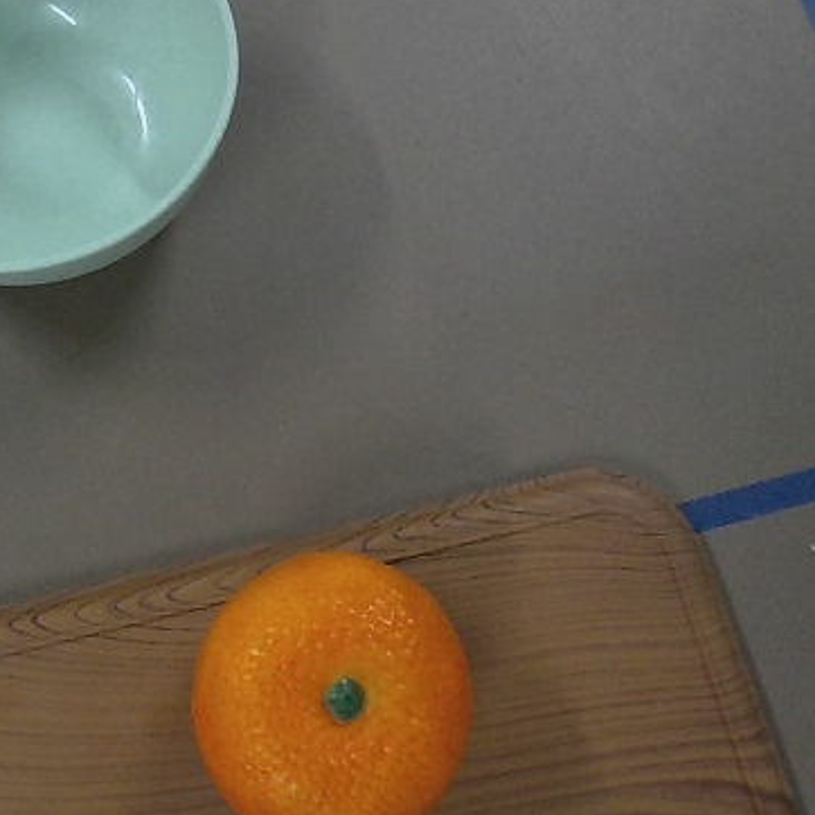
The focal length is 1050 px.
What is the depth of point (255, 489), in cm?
32.5
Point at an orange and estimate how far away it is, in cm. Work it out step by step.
Location: (334, 701)
Edge pixels: (192, 697), (471, 697)
Size in pixels = 471 − 192 = 279 px
Physical size ≈ 6.8 cm
Distance = focal length × physical size / size in pixels = 1050 × 6.8 / 279 = 25.6 cm
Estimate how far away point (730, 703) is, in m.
0.30
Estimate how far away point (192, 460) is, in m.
0.33
